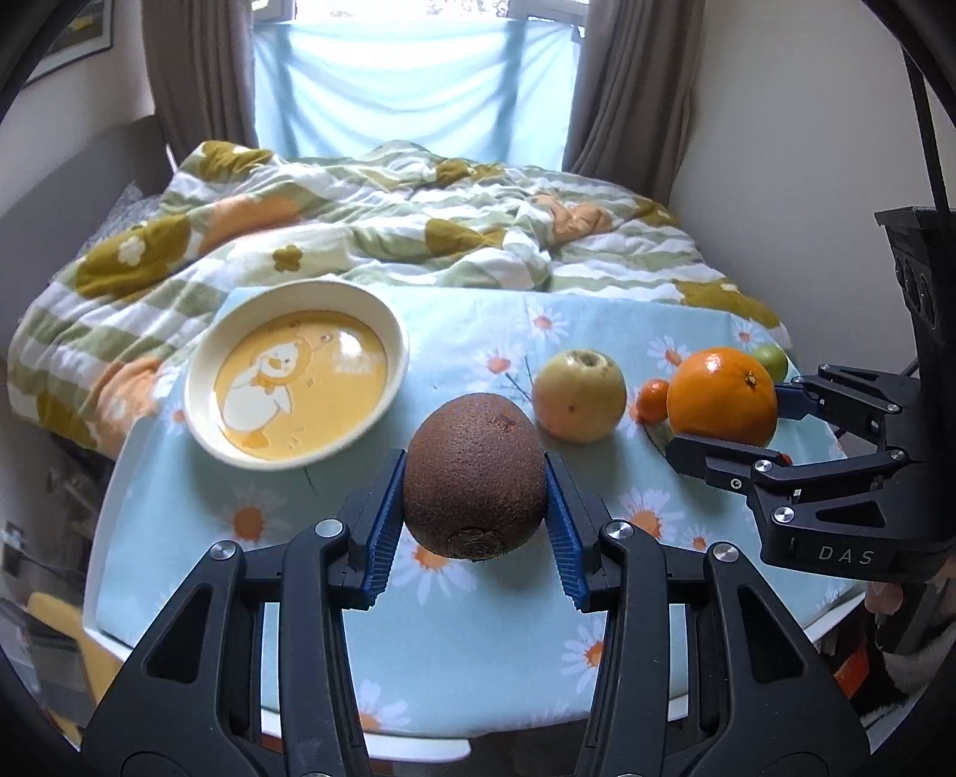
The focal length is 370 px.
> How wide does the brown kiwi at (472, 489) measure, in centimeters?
It measures about 4.2 centimeters.
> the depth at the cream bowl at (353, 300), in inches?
13.0 inches or so.
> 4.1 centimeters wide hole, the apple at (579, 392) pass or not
no
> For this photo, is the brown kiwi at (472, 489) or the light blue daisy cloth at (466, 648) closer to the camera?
Should be the brown kiwi.
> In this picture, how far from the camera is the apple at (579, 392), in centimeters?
About 24.3 centimeters from the camera.
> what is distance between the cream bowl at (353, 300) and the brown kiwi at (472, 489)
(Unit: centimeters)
Just about 27.7 centimeters.
